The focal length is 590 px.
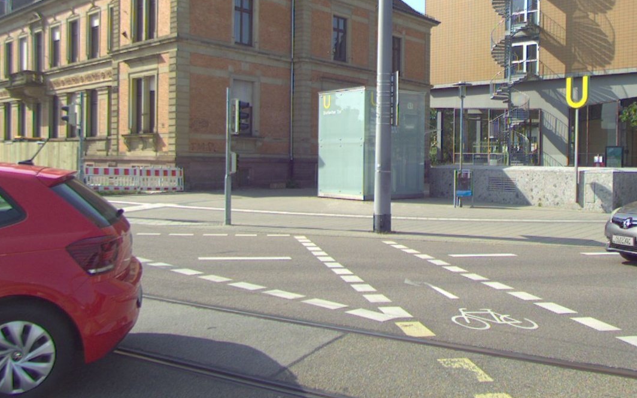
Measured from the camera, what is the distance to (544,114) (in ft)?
141

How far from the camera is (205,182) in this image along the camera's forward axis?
27.5 metres

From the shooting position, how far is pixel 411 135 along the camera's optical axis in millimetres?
23736

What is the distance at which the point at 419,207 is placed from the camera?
19425 mm

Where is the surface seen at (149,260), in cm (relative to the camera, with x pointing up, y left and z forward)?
(-90, 255, 928)

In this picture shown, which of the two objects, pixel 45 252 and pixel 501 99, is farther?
pixel 501 99

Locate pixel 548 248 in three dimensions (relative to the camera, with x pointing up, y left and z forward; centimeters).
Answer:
(-98, -468, 1193)

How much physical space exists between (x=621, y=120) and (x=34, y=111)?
1550 inches

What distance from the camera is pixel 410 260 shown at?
9831 millimetres

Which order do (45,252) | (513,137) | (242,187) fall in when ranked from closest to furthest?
(45,252)
(242,187)
(513,137)

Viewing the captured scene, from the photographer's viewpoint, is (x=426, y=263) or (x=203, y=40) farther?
(x=203, y=40)

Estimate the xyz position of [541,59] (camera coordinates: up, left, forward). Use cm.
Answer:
(993, -1652, 4273)

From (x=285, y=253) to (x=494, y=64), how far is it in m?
39.2

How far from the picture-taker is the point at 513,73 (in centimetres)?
4234

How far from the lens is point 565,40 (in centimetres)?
4140

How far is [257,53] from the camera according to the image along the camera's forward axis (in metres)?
29.2

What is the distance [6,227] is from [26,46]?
4164 centimetres

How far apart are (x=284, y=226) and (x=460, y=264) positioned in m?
6.55

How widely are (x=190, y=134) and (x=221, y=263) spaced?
18.8m

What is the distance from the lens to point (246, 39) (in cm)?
2962

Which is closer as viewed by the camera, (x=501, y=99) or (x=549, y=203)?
(x=549, y=203)

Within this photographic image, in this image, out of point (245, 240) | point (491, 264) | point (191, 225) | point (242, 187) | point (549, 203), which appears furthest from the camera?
point (242, 187)

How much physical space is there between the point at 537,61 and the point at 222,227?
34709 mm
